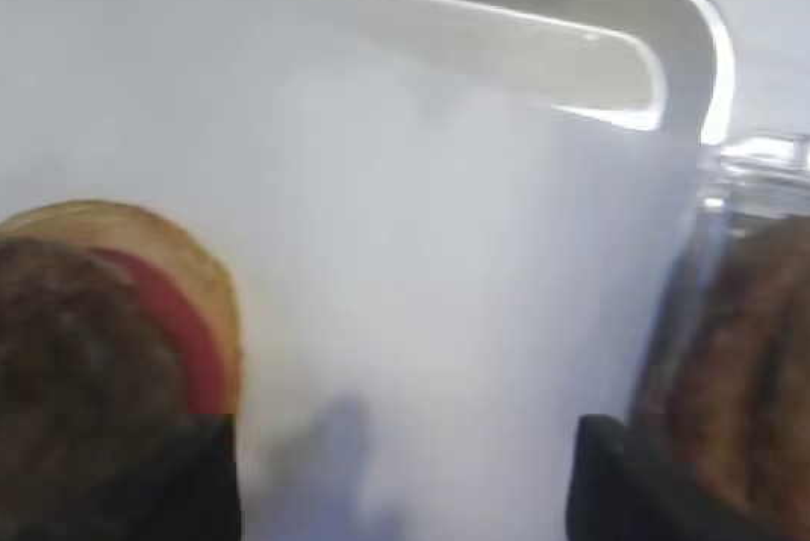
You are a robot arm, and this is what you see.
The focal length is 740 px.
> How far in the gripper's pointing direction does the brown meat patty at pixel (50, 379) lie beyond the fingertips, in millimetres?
74
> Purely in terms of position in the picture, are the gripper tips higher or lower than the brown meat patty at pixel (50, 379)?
lower
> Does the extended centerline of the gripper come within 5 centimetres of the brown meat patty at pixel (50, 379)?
no
